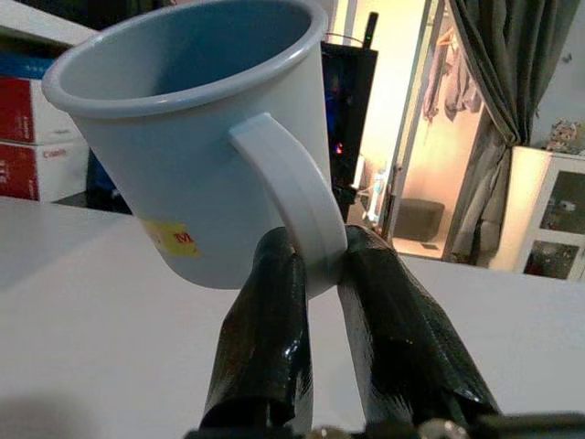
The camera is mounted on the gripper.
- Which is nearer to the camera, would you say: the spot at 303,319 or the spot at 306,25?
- The spot at 303,319
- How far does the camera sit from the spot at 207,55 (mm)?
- 152 mm
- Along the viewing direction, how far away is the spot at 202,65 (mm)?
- 153 mm
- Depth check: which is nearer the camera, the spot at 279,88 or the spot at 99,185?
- The spot at 279,88
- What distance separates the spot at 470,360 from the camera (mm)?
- 64 mm
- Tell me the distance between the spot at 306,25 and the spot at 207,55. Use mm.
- 53 mm
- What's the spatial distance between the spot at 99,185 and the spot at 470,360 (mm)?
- 789 mm
